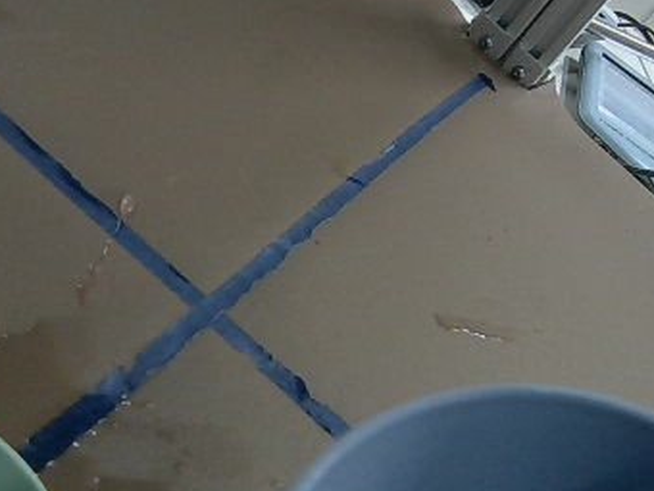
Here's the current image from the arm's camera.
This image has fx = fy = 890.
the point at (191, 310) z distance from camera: 0.349m
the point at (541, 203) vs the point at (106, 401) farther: the point at (541, 203)
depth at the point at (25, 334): 0.307m
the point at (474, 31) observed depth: 0.639m
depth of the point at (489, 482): 0.177m
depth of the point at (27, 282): 0.321m
